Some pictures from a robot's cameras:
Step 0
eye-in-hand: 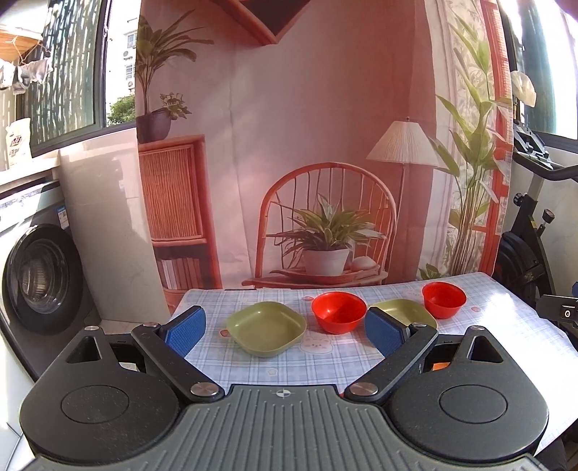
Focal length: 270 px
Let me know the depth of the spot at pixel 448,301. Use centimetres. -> About 58.9 centimeters from the camera.
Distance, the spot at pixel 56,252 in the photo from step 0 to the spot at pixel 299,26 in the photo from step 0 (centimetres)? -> roughly 136.1 centimeters
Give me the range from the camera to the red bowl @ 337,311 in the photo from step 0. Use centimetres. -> 60.9 centimeters from the camera.
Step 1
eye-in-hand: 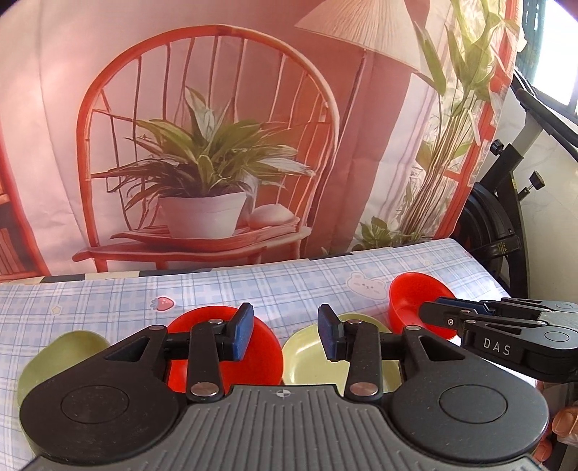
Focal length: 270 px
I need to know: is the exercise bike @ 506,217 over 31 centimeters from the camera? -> Yes.
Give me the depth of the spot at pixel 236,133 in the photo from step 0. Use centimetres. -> About 66.4 centimeters.
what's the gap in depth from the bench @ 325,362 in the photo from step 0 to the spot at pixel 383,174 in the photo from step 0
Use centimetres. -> The spot at pixel 383,174 in the photo from step 0 is 24.0 centimeters farther back.
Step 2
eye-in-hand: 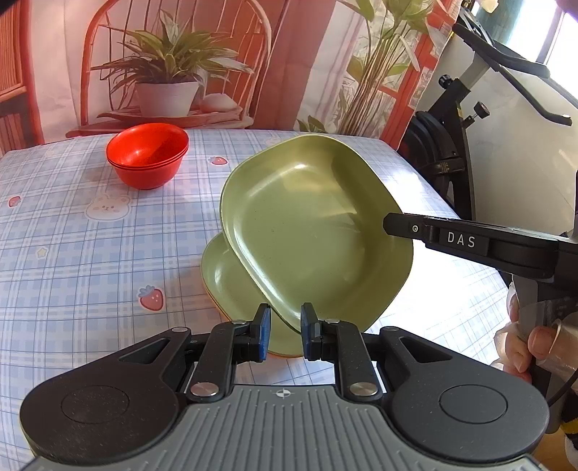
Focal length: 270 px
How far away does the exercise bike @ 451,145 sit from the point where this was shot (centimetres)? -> Maybe 72.8 centimeters.
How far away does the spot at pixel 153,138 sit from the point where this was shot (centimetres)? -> 36.2 centimeters from the camera.
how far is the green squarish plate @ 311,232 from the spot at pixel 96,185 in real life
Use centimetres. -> Somewhere around 33.0 centimeters.
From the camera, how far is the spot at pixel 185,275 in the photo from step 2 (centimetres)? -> About 27.7 centimeters from the camera.
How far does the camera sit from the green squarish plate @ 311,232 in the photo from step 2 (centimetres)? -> The green squarish plate @ 311,232 in the photo from step 2 sits about 21.1 centimeters away.
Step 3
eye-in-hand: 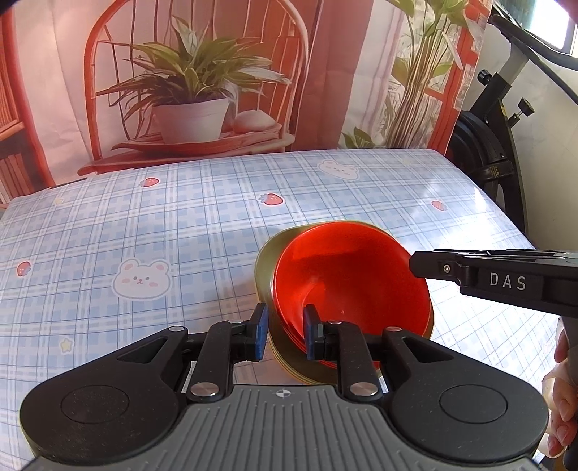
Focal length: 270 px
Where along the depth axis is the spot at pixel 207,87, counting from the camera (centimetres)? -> Roughly 41.6 centimeters.
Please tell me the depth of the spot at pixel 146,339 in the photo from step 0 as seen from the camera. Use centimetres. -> It's about 8.2 centimeters away.
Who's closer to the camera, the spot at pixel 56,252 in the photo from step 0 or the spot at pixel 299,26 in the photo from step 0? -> The spot at pixel 299,26 in the photo from step 0 is the nearer one.
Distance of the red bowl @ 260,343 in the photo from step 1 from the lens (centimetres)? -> It's 26.0 centimeters away.
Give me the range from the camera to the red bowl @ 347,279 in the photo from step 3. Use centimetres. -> I'd say 21.9 centimeters.
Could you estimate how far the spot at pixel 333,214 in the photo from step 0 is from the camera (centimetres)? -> Around 76.4 centimeters.
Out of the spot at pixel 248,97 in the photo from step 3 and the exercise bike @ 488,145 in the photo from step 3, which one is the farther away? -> The exercise bike @ 488,145 in the photo from step 3, by depth.
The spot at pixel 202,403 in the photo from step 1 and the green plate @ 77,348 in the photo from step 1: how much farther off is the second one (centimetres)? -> The gap is 16.5 centimeters.
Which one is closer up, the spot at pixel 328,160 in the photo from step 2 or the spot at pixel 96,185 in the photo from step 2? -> The spot at pixel 328,160 in the photo from step 2 is nearer the lens.
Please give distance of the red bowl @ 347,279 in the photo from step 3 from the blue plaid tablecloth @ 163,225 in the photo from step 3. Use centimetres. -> It's about 22.6 centimeters.
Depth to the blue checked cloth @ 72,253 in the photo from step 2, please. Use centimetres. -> The camera is 24.9 centimeters from the blue checked cloth @ 72,253 in the photo from step 2.
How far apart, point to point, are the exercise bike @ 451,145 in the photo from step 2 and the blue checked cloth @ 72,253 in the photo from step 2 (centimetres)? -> It comes to 100.0 centimeters.
